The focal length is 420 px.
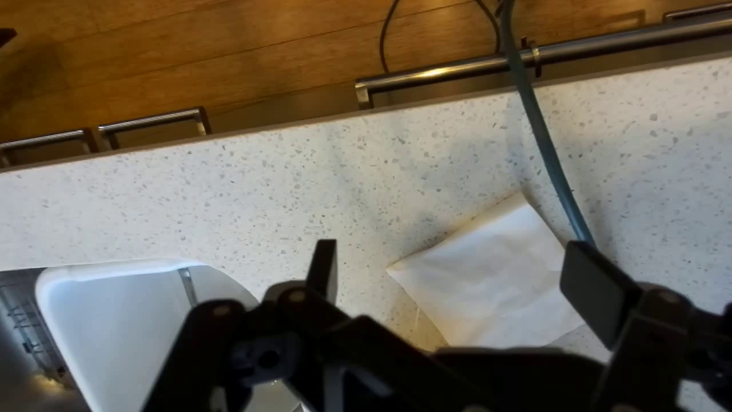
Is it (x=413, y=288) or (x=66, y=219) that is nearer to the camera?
(x=413, y=288)

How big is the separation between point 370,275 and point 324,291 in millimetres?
230

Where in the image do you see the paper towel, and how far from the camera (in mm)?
[494, 280], 317 mm

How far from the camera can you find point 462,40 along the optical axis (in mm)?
1224

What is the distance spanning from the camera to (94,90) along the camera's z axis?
62.80 inches

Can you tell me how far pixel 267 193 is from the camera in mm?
345

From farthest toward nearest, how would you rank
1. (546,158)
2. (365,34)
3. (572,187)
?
(365,34) → (572,187) → (546,158)

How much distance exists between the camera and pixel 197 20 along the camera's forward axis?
141.0 cm

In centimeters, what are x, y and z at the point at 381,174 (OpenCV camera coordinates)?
(1.0, -2.5, 31.6)

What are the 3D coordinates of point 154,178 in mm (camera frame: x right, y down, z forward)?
(-187, -25, 367)

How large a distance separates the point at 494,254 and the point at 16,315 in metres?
0.877

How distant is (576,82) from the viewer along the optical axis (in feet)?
0.875

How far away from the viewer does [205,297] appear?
67.7 centimetres

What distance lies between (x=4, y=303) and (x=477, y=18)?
1277 millimetres

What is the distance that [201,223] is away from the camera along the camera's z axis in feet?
1.220

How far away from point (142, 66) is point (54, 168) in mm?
1334

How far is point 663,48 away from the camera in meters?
0.303

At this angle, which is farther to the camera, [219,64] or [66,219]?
[219,64]
